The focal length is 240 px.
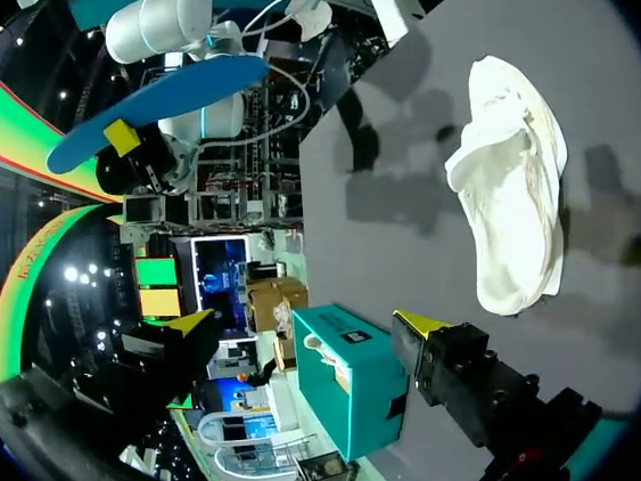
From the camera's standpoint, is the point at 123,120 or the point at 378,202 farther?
the point at 378,202

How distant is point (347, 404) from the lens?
61.0 cm

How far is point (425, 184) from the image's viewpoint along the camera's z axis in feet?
1.235

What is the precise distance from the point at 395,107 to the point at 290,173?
2.232m

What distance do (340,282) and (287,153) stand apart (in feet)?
7.440

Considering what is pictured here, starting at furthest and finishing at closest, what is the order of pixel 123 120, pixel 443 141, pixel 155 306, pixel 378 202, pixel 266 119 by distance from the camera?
pixel 155 306, pixel 266 119, pixel 378 202, pixel 443 141, pixel 123 120

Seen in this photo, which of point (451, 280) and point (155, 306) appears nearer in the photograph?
point (451, 280)

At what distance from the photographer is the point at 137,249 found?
5.662 metres

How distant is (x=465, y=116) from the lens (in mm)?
273

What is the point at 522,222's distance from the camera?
18.3cm

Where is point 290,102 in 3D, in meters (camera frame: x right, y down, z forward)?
(-0.377, -1.779, 2.728)

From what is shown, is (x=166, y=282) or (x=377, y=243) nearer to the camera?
(x=377, y=243)

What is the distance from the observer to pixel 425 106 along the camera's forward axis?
0.341m

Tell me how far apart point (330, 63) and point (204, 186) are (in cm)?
189.8

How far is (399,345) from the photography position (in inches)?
3.83

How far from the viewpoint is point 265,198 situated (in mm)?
2400

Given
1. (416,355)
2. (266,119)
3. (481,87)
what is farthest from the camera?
(266,119)

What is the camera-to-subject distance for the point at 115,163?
8.08 inches

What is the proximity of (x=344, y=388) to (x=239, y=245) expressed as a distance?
20.764 ft

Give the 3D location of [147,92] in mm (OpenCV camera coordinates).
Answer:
(-142, -119, 131)

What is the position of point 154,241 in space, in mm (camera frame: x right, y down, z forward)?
(-4853, 77, 5847)

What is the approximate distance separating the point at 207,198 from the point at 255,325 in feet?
6.287

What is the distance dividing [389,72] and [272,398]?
6.144m
